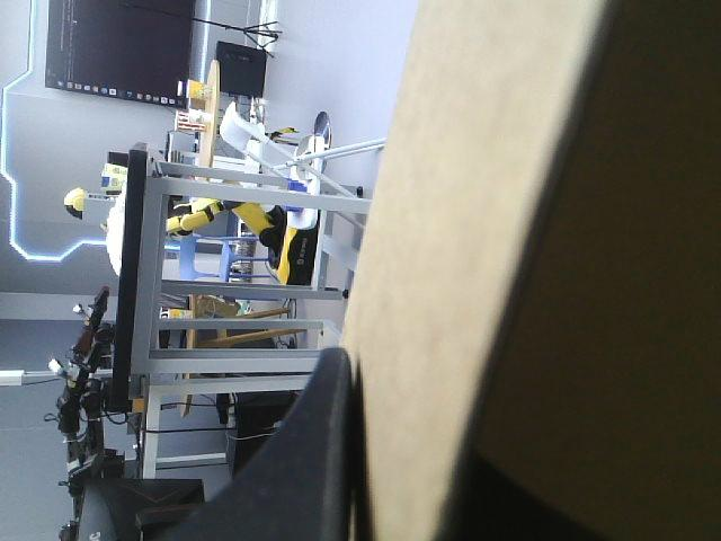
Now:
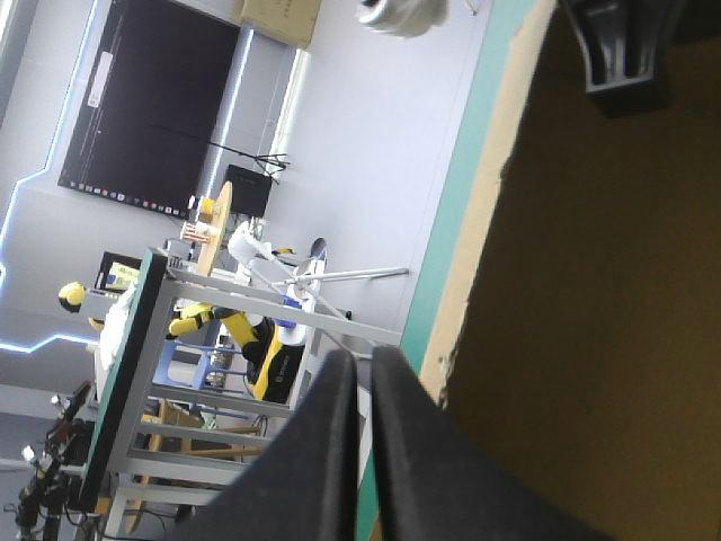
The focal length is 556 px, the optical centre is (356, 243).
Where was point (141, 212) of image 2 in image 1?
[137, 106]
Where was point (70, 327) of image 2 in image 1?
[92, 232]
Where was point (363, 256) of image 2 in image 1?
[368, 127]
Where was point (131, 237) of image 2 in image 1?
[131, 133]
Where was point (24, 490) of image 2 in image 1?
[60, 400]
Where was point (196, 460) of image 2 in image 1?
[218, 352]
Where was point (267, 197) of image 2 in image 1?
[264, 74]
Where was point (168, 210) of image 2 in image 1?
[164, 100]
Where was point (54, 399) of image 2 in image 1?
[76, 308]
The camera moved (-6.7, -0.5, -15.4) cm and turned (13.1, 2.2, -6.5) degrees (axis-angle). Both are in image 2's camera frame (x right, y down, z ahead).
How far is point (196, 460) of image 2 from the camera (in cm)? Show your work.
Match in image 1: (218, 352)
Lens distortion: small
With the camera's turn undone = (218, 352) rotated by (-13.1, -2.2, 6.5) degrees = (164, 475)
Disparity in x = 164 - 196 = -32 px
Pixels from centre = 164 - 356 = -192 px
Depth = (focal length * move right - pixels from centre * move ahead) / disparity = (556 * (-6.7) - (-192) * (-15.4)) / (-32) = (-3725.2 - 2956.8) / (-32) = -6682 / (-32) = 208.8 cm
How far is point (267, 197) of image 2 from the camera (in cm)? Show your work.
Match in image 1: (264, 74)
Lens distortion: small
With the camera's turn undone = (264, 74) rotated by (-13.1, -2.2, 6.5) degrees = (258, 195)
Disparity in x = 258 - 267 = -9 px, too small to triangulate
Estimated depth: about 633.5 cm
